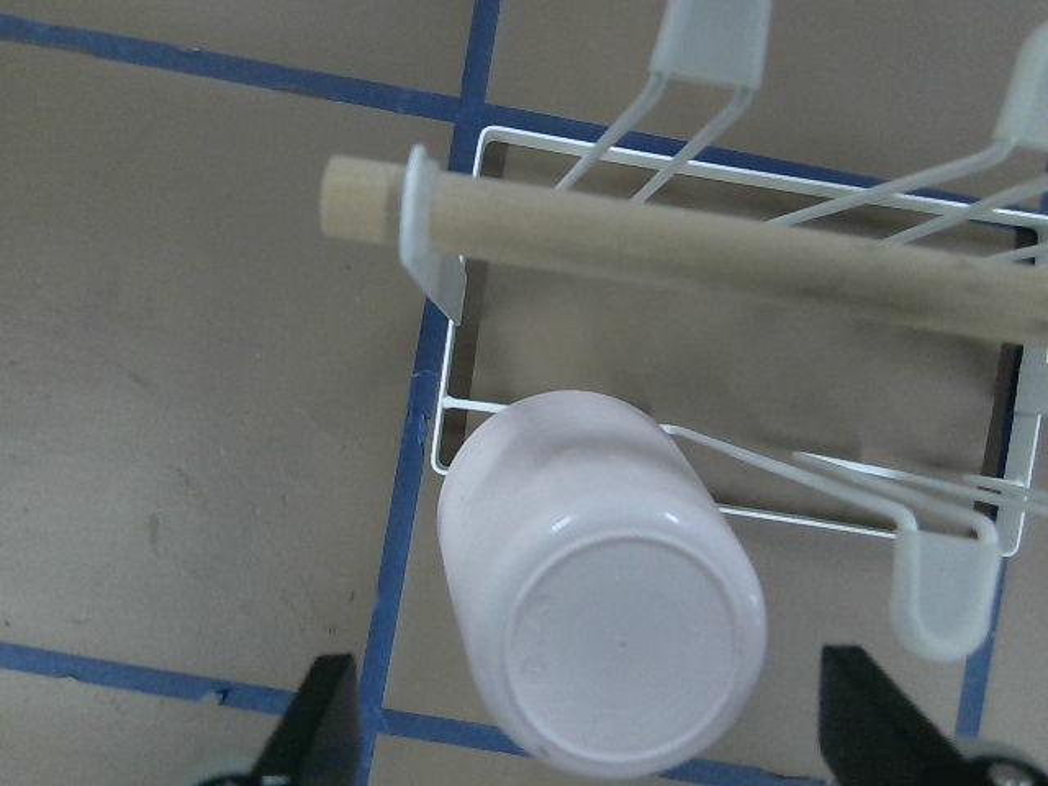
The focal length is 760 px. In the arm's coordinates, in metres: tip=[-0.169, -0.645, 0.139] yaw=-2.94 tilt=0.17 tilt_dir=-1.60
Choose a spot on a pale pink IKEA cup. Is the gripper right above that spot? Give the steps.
Pale pink IKEA cup: pixel (601, 639)
Spot straight below the gripper: (583, 667)
Offset right in the picture ≈ 0.001 m
Offset up in the picture ≈ 0.011 m
Picture right, in the arm's axes = (cos(yaw), sin(yaw)) = (cos(-2.94), sin(-2.94)) = (-0.980, -0.200)
Picture up, in the arm's axes = (-sin(yaw), cos(yaw)) = (0.200, -0.980)
Move = offset right × picture right + offset up × picture up = 0.001 × (-0.980, -0.200) + 0.011 × (0.200, -0.980) = (0.001, -0.011) m
New position = tip + move = (-0.169, -0.645) + (0.001, -0.011) = (-0.168, -0.656) m
Length of the move = √(0.001² + (-0.011)²) = 0.011 m
Lined up (within 0.02 m)? 0.011 < 0.02, so yes
